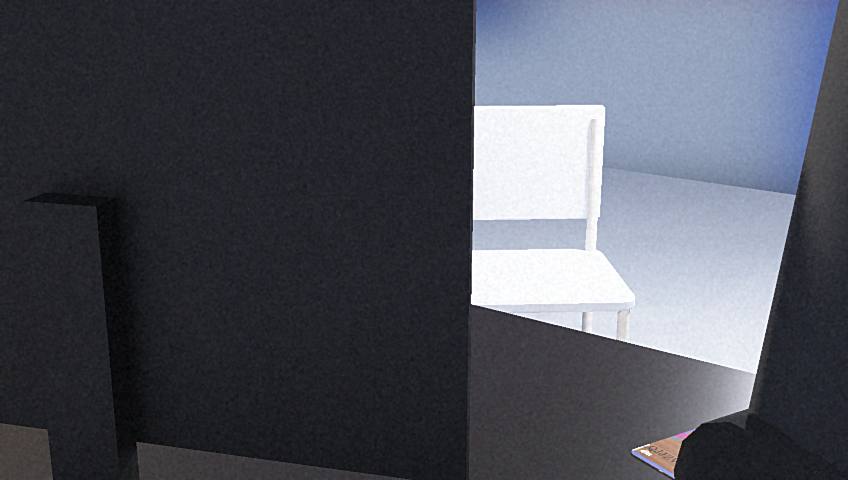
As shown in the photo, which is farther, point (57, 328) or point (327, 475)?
point (327, 475)

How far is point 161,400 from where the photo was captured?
0.751 metres

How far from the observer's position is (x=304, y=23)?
25.46 inches

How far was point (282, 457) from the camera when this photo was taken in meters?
0.737

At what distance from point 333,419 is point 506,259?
2069 mm

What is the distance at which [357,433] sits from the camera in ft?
2.348

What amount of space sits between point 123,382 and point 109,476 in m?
0.069

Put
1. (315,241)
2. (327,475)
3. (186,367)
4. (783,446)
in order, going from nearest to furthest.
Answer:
(783,446) → (315,241) → (186,367) → (327,475)

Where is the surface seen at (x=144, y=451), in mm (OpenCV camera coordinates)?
(-253, 192, 957)

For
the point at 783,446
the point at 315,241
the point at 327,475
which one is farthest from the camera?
the point at 327,475

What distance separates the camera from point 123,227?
0.720 meters

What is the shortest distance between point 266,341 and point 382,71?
203mm

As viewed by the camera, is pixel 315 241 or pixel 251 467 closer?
pixel 315 241

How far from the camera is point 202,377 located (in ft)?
2.415

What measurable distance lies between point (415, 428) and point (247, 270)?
0.504ft

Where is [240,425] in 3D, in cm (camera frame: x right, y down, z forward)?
(-12.8, 13.0, 73.9)

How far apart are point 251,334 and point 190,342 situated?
0.156ft

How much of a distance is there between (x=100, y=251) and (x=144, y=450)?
32.0 cm

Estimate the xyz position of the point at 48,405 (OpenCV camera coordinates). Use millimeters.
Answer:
(-265, 117, 745)

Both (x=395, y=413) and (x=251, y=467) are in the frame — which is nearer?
(x=395, y=413)

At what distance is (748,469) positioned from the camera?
0.594 meters

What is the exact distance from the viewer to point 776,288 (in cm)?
59.0

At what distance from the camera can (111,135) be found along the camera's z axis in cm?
70.3
